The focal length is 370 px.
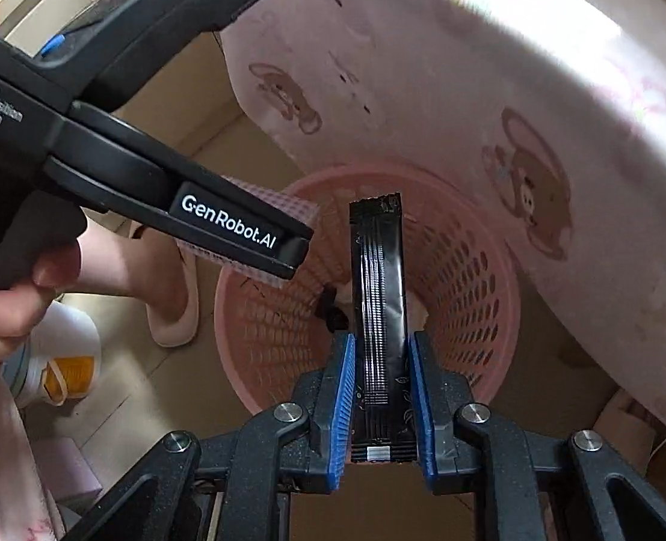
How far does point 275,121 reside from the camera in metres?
0.361

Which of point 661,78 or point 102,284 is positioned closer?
point 661,78

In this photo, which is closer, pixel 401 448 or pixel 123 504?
pixel 123 504

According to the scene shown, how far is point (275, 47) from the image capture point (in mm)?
258

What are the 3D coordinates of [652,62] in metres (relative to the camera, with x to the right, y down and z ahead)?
(0.105, -0.069, 0.073)

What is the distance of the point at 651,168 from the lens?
0.227ft

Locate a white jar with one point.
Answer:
(62, 358)

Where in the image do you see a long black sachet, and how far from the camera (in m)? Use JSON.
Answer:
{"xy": [379, 298], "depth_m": 0.130}

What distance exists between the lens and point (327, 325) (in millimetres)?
496

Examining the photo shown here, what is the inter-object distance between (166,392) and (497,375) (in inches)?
18.78

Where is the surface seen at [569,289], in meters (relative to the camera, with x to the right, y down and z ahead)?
(0.131, 0.013, 0.176)

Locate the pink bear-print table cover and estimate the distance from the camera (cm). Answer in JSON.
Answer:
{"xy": [593, 41], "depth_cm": 7.7}

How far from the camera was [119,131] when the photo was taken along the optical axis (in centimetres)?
7.2

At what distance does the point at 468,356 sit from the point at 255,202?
0.287 meters

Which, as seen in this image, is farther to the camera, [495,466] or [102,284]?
[102,284]

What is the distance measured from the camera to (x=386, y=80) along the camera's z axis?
0.181 meters

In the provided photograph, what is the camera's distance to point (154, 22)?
2.73 inches

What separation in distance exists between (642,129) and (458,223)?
24.2cm

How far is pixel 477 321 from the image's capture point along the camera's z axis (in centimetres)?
32.9

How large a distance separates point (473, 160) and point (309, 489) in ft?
0.519
